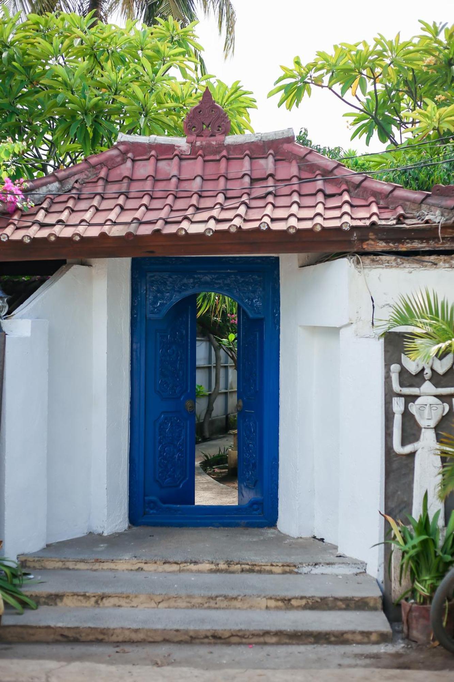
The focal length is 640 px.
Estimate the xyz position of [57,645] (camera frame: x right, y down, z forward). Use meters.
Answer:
(-1.18, 2.12, 4.48)

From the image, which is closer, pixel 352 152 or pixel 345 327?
pixel 345 327

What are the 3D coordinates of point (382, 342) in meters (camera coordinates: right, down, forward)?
(1.19, 0.01, 4.90)

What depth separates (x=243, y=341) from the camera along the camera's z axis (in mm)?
6730

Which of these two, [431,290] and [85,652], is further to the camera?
[431,290]

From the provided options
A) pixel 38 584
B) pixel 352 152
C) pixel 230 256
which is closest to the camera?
pixel 38 584

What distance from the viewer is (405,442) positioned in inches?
191

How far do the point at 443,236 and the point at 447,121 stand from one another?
2.45m

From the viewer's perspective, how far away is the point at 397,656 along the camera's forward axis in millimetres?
4273

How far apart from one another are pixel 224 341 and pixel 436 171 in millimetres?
6526

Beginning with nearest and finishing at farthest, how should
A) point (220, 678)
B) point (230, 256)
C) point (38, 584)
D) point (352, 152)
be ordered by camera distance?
1. point (220, 678)
2. point (38, 584)
3. point (230, 256)
4. point (352, 152)

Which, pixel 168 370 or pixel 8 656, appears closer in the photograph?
pixel 8 656

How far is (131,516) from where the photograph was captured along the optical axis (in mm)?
6277

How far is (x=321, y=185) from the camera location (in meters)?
5.80

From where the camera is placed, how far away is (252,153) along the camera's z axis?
6.45 m

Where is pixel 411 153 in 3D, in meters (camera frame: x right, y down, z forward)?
(2.36, -2.39, 8.22)

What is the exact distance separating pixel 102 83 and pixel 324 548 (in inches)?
248

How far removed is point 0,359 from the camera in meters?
5.17

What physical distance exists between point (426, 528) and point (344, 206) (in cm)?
262

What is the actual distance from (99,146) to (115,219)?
4332 millimetres

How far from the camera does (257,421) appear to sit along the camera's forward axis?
21.2 ft

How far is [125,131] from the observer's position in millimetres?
8453

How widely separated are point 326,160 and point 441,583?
378 cm
